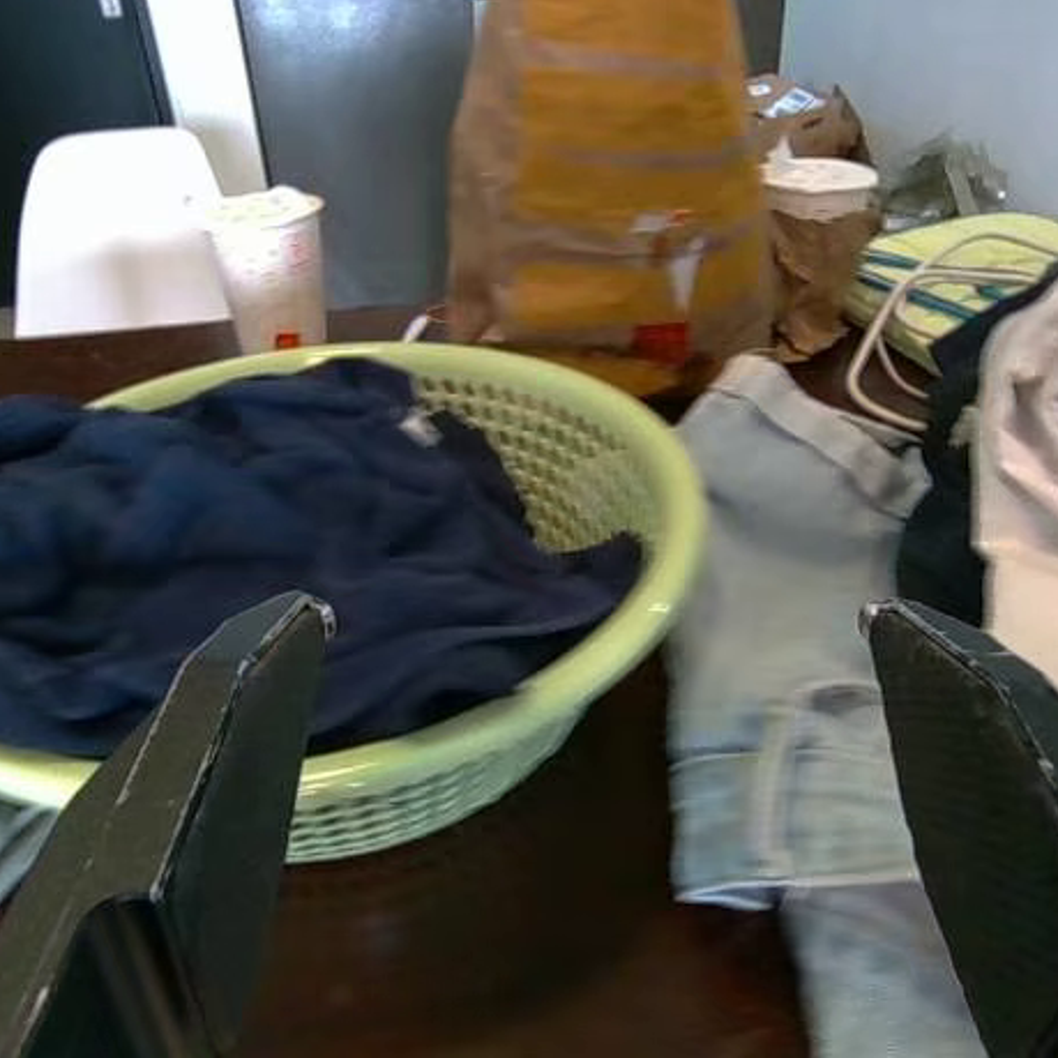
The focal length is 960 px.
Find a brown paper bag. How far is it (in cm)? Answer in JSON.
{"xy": [607, 192], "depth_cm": 52.8}
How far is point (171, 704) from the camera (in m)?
0.08
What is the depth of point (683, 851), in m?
0.31
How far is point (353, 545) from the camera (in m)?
0.36
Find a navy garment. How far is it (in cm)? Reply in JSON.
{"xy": [63, 549], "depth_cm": 35.3}
